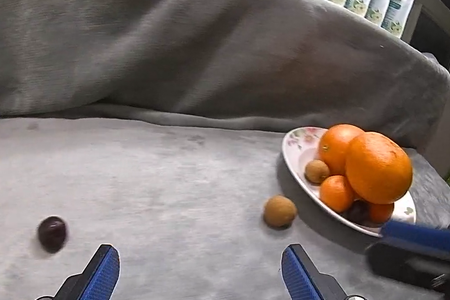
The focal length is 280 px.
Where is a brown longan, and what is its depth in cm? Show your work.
Pixel: (280, 212)
Endpoints: (271, 228), (286, 197)
Apparent size = √((286 − 271)² + (228 − 197)²) = 34 px
Actual size ≈ 2.9 cm
Depth = focal length × actual size / apparent size = 280 × 2.9 / 34 = 23.9 cm
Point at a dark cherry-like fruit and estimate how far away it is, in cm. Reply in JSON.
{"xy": [53, 233], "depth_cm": 16.8}
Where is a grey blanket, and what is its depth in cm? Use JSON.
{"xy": [161, 169], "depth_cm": 25.9}
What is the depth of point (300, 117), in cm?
38.3
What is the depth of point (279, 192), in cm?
26.8
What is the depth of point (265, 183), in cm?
27.4
